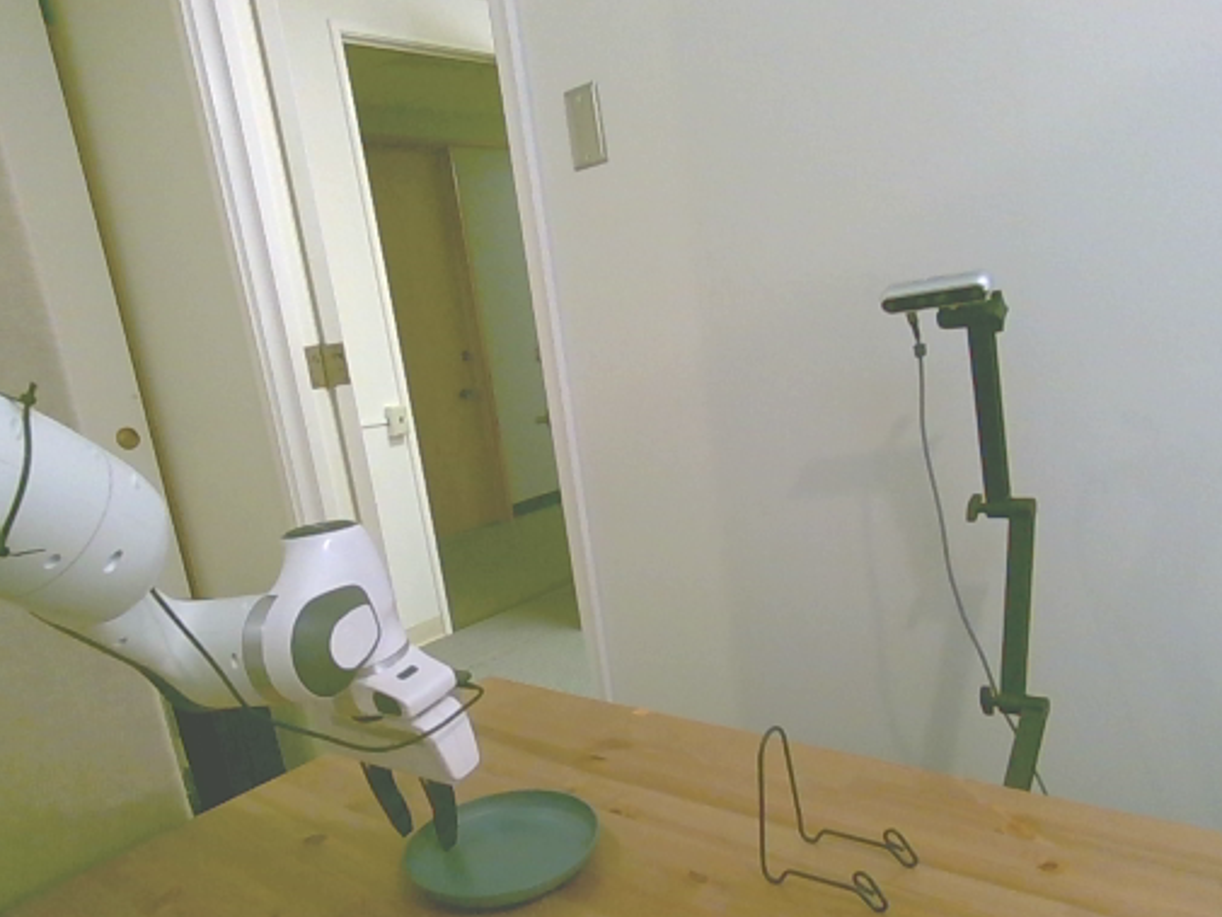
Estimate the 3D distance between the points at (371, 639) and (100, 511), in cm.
28.9
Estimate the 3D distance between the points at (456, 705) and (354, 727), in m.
0.13
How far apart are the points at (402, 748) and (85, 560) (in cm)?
40.3
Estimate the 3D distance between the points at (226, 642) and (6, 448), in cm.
29.0
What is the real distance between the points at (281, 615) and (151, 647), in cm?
10.2
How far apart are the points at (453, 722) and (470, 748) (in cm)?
3.3
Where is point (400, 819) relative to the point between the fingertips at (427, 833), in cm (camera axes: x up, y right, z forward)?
1.1, -3.1, 1.4
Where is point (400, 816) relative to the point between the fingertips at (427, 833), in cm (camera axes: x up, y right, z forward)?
1.4, -3.1, 1.4
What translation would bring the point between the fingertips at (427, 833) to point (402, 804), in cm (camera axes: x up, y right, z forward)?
2.6, -2.9, 1.6
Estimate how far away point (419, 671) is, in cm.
88.2
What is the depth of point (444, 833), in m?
0.95
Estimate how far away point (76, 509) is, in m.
0.55
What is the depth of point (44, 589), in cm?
55.9
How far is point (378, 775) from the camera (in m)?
0.97
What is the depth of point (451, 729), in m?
0.87
